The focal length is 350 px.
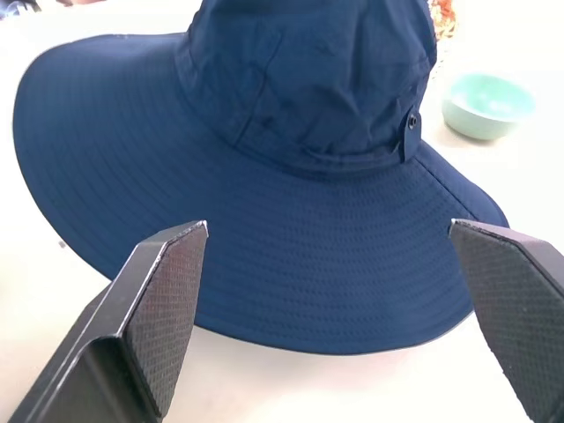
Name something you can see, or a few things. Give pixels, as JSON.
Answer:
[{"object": "small mint-green bowl", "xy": [486, 104]}]

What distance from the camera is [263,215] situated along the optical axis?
0.172 m

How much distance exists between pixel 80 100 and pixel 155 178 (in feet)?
0.216

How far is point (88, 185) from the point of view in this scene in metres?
0.161

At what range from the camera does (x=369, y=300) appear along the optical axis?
0.163 m

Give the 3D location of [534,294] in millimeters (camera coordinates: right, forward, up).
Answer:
(50, 68, -16)

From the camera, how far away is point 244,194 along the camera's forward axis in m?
0.175

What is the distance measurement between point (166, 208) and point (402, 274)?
119 millimetres

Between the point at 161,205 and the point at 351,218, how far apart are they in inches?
3.74

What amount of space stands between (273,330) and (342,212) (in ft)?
0.235

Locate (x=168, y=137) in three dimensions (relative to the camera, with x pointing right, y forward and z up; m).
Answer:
(-0.057, 0.181, 0.039)

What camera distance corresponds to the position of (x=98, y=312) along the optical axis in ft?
0.199

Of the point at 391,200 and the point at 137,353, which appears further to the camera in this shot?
the point at 391,200

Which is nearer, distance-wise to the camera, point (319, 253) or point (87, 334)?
point (87, 334)

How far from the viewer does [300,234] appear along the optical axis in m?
0.172

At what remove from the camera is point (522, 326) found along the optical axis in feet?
0.236

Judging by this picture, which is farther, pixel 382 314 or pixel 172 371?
pixel 382 314

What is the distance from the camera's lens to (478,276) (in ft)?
0.292
